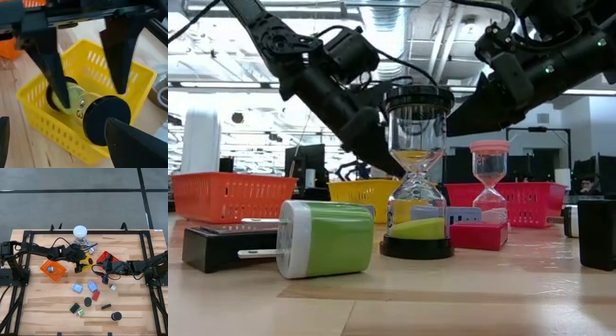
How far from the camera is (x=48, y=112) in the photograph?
0.258 meters

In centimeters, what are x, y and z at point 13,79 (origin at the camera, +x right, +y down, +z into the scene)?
(-10.6, -0.7, 29.0)

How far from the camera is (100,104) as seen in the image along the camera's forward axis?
6.98 inches

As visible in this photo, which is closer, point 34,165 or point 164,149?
point 164,149

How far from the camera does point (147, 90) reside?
0.833ft

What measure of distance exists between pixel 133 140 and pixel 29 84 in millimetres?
152

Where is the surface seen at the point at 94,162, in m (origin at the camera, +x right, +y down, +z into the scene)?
(0.011, 0.082, 0.213)

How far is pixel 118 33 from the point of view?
0.692 feet

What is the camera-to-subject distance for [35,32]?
0.508ft

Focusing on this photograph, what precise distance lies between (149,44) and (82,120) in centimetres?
32.5

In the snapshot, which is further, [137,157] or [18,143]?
[18,143]

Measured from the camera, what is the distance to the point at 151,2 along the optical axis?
20.2 centimetres

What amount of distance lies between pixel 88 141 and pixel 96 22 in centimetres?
35.2

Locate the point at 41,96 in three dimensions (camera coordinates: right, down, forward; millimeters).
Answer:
(-54, 16, 250)

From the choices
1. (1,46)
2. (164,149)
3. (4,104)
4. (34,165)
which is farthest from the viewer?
(1,46)

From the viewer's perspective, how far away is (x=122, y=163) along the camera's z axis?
0.092 metres

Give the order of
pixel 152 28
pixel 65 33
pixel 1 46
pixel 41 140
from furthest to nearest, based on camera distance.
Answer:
pixel 152 28
pixel 65 33
pixel 1 46
pixel 41 140

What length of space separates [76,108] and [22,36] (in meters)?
0.083

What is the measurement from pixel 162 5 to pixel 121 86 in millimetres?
78

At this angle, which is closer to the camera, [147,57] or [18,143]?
[18,143]

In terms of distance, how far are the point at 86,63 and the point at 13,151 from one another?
6.54 inches

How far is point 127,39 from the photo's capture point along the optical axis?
20.5cm

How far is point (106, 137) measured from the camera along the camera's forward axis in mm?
110
